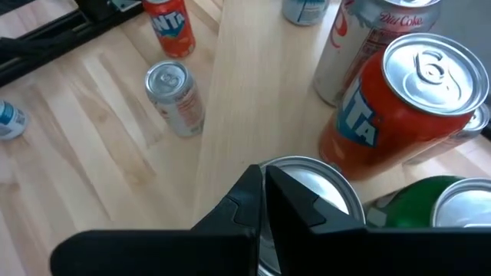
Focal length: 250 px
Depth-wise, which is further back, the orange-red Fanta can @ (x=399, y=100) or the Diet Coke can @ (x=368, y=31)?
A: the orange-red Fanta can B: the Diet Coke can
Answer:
B: the Diet Coke can
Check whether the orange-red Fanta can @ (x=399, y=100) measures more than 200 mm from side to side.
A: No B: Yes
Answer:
A: No
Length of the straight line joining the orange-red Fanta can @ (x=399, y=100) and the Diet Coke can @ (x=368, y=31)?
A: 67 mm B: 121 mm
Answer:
A: 67 mm
